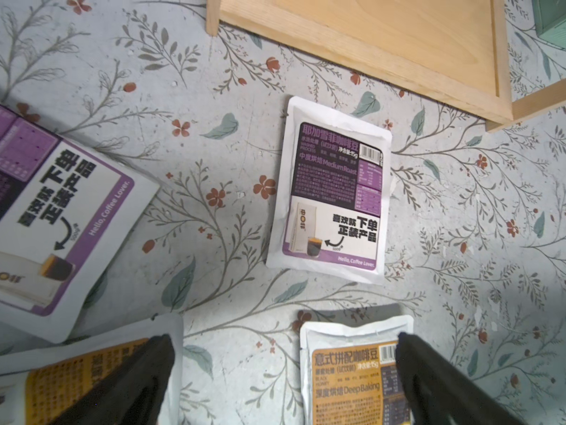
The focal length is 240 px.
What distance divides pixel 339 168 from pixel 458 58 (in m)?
0.168

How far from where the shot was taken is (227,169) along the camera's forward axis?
0.166m

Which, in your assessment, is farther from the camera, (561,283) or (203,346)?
(561,283)

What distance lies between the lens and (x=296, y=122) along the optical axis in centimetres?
17.9

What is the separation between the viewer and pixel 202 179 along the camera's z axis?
160mm

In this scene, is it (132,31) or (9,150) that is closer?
(9,150)

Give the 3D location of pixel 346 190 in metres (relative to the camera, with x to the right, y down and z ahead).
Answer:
(0.049, -0.016, 0.182)

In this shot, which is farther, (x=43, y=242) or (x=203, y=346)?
(x=203, y=346)

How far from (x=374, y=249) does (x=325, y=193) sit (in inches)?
2.26

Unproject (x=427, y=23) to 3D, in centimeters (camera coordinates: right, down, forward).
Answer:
(13.2, -16.2, 21.9)

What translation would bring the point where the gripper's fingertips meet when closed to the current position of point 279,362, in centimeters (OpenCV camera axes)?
(-0.2, 4.5, 6.7)

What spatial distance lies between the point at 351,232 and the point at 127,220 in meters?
0.147

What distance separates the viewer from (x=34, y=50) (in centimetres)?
13.7

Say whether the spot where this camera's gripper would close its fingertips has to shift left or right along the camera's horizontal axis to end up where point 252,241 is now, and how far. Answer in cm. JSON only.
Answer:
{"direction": "left", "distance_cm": 2.1}

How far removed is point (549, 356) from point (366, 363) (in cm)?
23.6

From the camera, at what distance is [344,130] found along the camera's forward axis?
0.620ft

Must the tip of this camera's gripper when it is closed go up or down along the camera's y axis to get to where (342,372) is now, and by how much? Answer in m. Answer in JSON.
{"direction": "down", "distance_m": 0.055}

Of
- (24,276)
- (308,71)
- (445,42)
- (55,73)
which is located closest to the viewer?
(24,276)

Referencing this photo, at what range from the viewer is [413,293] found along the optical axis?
0.204 m

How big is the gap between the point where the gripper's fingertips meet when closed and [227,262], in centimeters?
7.6

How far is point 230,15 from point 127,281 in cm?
17.2

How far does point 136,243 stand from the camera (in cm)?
14.3

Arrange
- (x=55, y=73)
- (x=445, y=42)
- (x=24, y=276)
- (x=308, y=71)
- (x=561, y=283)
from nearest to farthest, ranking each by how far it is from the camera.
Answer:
(x=24, y=276) < (x=55, y=73) < (x=308, y=71) < (x=445, y=42) < (x=561, y=283)

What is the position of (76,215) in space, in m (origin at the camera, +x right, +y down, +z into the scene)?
(-0.109, 0.001, 0.125)

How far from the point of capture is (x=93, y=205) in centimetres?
12.8

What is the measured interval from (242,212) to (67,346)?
0.377 feet

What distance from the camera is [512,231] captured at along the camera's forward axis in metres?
0.257
